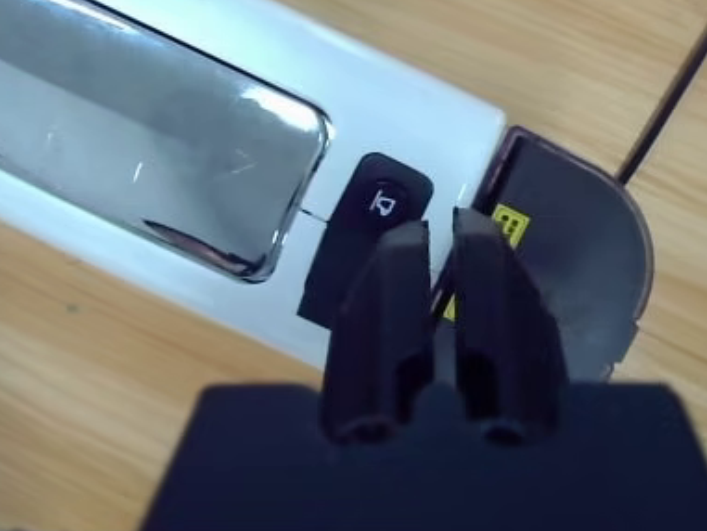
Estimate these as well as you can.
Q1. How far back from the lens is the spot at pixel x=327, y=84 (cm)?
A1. The spot at pixel x=327, y=84 sits about 14.8 centimetres away.

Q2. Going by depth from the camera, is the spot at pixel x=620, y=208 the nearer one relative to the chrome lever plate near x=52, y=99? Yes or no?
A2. No.

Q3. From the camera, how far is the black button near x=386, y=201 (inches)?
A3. I'd estimate 5.5 inches.

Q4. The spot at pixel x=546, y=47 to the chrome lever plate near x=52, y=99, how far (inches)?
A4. That's roughly 11.2 inches.

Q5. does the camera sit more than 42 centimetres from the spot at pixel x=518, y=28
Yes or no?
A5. No.

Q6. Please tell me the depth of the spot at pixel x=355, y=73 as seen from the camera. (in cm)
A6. Approximately 15.2 centimetres.

